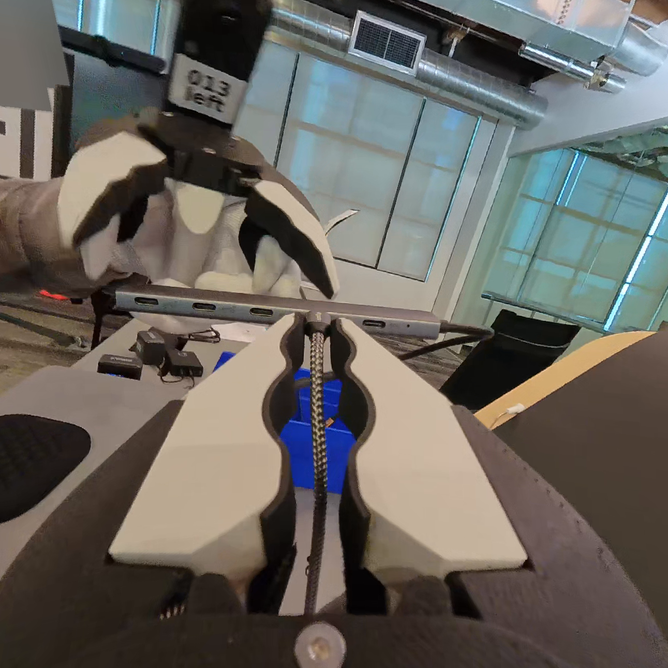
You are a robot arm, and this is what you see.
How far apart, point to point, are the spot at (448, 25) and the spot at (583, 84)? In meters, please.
1.404 m

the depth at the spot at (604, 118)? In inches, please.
149.4 in

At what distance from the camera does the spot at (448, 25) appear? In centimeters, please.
436.5 cm

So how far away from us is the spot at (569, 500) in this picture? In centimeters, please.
29.8 cm

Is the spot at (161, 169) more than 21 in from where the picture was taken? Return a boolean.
false

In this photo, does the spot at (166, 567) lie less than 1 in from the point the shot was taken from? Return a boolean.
false

